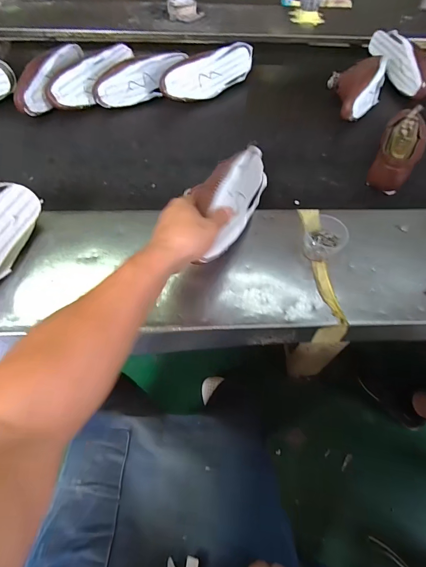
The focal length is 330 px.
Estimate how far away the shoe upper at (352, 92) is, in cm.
80.6
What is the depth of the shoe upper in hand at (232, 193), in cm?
49.7
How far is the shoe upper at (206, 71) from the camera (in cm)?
80.8
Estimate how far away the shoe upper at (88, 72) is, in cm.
78.6
